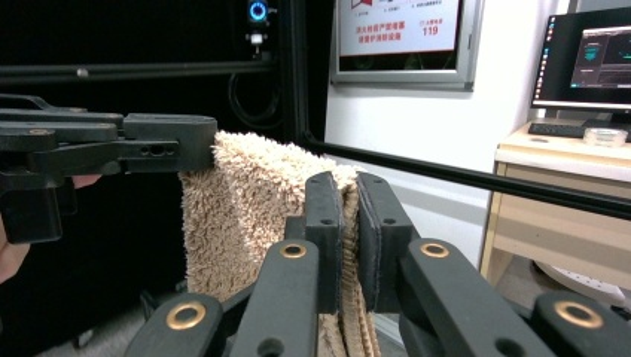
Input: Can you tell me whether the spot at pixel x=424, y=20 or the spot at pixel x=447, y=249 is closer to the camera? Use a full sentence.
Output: Between the spot at pixel x=424, y=20 and the spot at pixel x=447, y=249, the one closer to the camera is the spot at pixel x=447, y=249.
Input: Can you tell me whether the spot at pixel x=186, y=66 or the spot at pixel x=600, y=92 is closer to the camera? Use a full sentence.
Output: Between the spot at pixel x=186, y=66 and the spot at pixel x=600, y=92, the one closer to the camera is the spot at pixel x=186, y=66.
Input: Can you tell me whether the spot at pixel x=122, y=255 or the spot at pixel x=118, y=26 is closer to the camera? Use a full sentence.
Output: Between the spot at pixel x=122, y=255 and the spot at pixel x=118, y=26, the one closer to the camera is the spot at pixel x=118, y=26.
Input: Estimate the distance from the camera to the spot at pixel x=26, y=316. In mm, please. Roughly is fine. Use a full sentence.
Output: Seen from the camera, the spot at pixel x=26, y=316 lies at a depth of 1060 millimetres.
